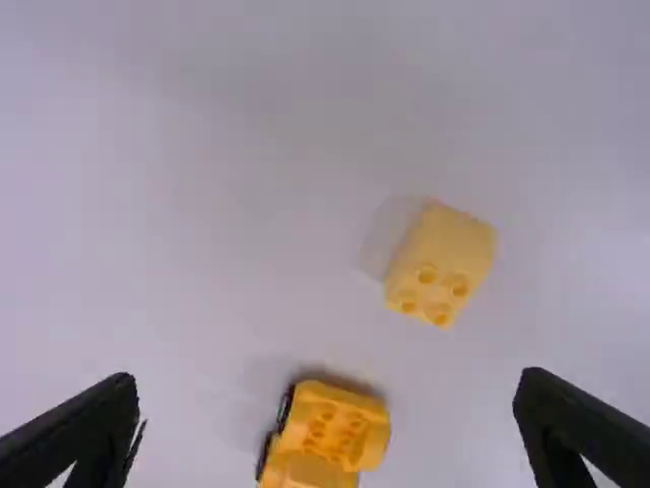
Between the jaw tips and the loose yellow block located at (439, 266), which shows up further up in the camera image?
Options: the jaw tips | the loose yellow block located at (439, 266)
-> the loose yellow block located at (439, 266)
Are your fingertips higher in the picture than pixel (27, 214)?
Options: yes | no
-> no
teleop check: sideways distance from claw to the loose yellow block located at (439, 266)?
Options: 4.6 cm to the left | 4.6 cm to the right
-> 4.6 cm to the right
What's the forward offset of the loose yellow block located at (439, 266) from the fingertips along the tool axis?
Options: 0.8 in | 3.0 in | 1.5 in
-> 3.0 in
